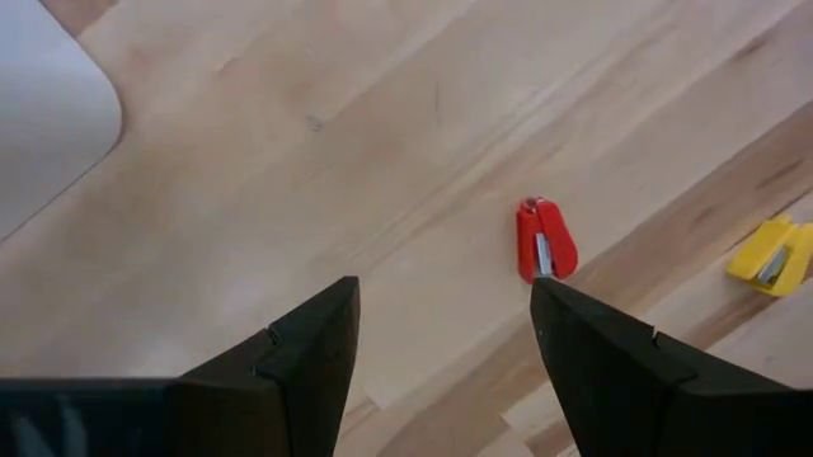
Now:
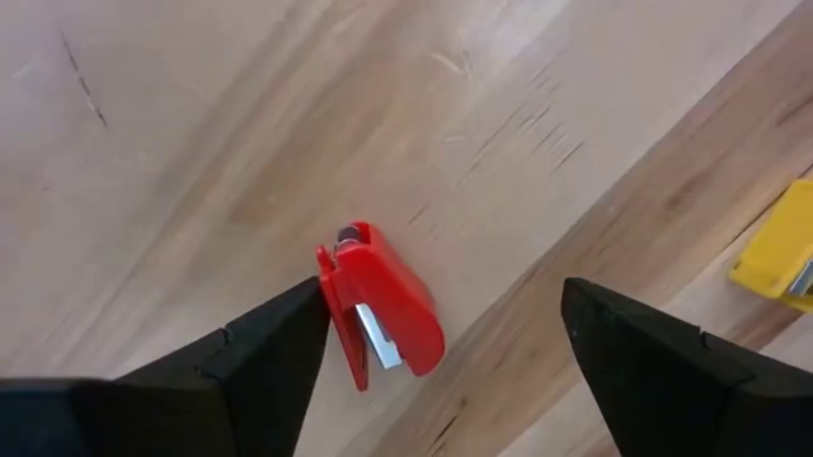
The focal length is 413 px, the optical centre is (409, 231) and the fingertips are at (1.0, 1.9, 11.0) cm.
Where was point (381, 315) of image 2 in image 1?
[551, 245]
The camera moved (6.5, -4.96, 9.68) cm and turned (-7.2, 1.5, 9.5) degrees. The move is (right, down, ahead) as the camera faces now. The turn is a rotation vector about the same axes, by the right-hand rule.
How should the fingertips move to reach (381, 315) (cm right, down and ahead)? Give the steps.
Match in image 1: (551, 245)
Lens distortion: small
Corrected for the turn = (551, 245) rotated by (7.2, -1.5, -9.5) degrees = (536, 171)
Disparity in x = 536 - 381 = 155 px
Pixels from centre = 536 - 409 = 127 px
Depth = (focal length × move right - pixels from centre × move ahead) / disparity = (413 × 6.5 - 127 × 9.68) / 155 = (2684.5 - 1229.36) / 155 = 1455.14 / 155 = 9.4 cm
Right of the camera = (x - centre x) × depth / focal length = (381 - 409) × 9.4 / 413 = -0.6 cm
Down from the camera = (y - centre y) × depth / focal length = (315 - 231) × 9.4 / 413 = 1.9 cm
From the fingertips = (right, down, depth) - fingertips = (-0.6, 1.9, 9.4) - (1.0, 1.9, 11.0) = (-1.6, 0.0, -1.6) cm
Would closing now pinch that exact spot? yes
